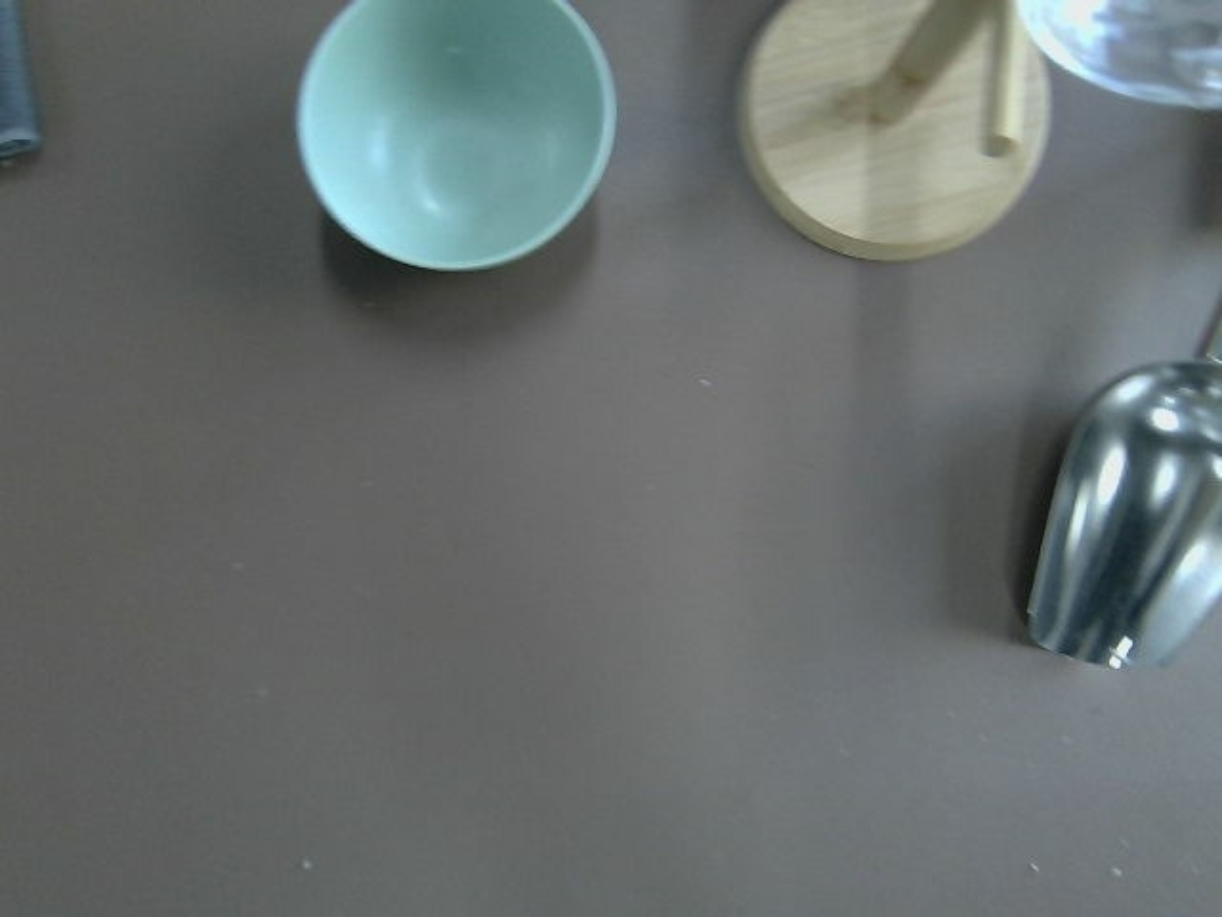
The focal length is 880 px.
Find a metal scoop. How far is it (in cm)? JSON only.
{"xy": [1127, 587], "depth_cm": 40.3}
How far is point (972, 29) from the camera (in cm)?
34.6
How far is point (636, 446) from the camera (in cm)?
42.7
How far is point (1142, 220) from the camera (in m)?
0.43
